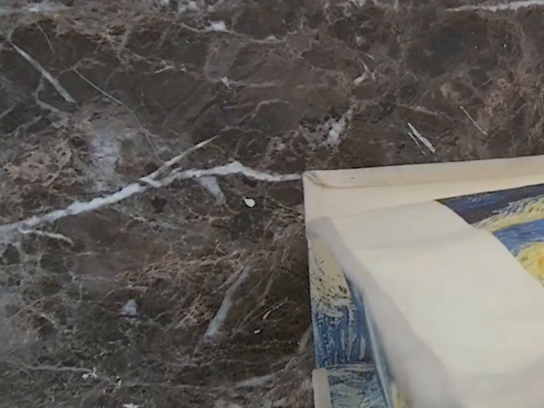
Question: What's the distance to pixel x=68, y=283 from the camera position? Reply in plain English.
Answer: Around 34.6 cm.

Question: How much distance separates the camera from pixel x=95, y=69? Reply in plain English.
Answer: The depth is 35.2 cm.

Question: Depth of pixel x=69, y=177 from the viewer? Reply in plain English.
Answer: Maybe 34.9 cm.

Question: What depth does the camera see pixel x=121, y=127 at? Reply in plain English.
Answer: Looks like 35.1 cm.

